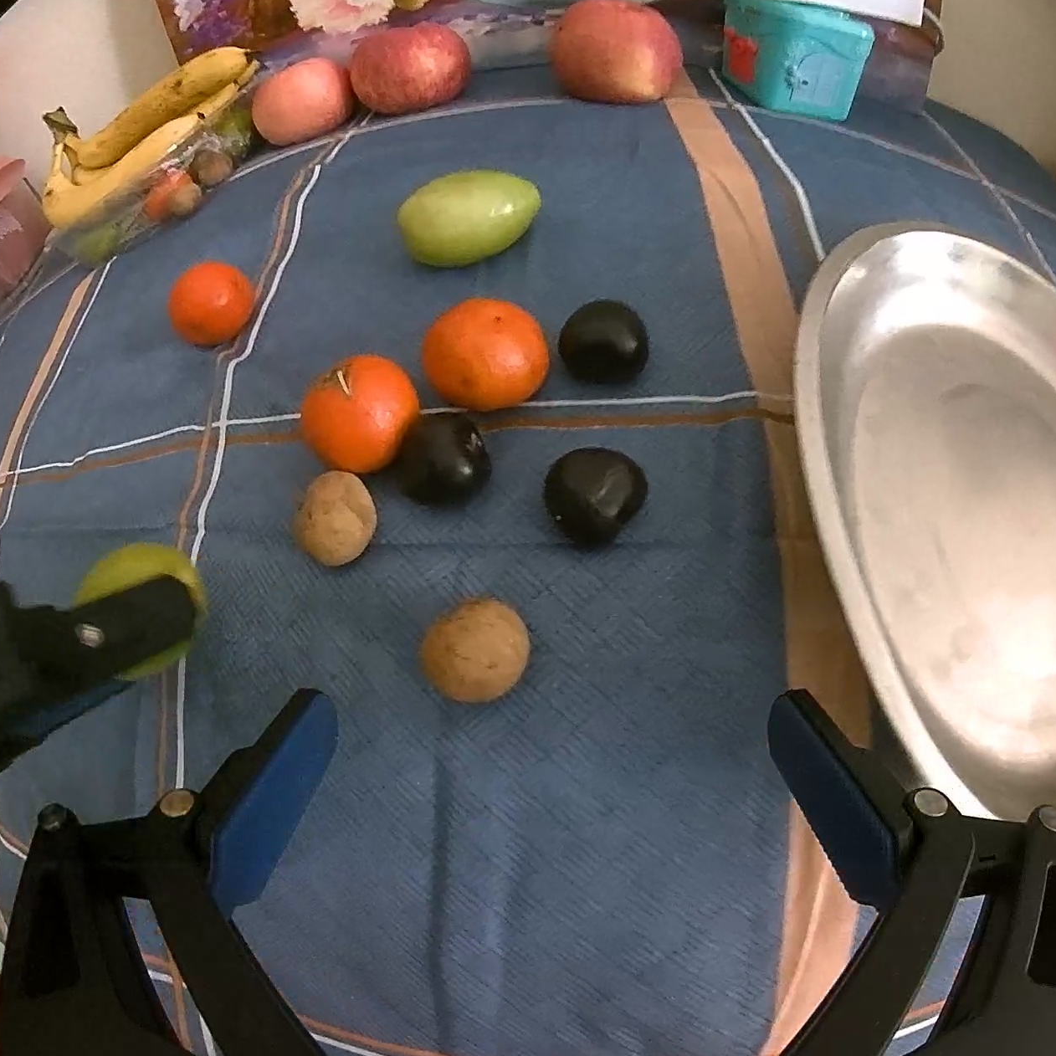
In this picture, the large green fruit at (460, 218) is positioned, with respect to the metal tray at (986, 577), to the left.
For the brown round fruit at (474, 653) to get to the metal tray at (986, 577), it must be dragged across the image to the right.
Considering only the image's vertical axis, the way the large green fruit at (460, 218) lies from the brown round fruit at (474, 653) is up.
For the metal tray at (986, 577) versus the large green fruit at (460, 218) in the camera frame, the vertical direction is down.
